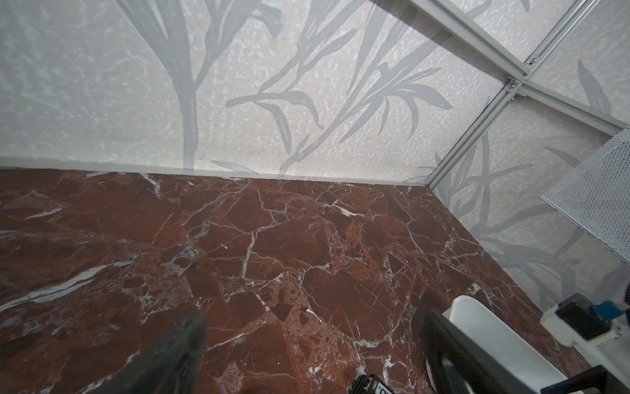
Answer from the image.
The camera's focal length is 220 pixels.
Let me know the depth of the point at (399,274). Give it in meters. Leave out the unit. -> 0.450
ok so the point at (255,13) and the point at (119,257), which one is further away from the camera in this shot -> point at (255,13)
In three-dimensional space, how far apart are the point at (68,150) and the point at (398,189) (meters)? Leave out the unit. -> 0.746
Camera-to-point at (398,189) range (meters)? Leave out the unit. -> 0.697
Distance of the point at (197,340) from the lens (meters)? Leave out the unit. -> 0.088
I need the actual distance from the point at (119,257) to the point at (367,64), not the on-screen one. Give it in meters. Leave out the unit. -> 0.519
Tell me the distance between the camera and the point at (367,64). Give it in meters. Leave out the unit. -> 0.458
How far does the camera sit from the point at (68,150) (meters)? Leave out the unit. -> 0.358
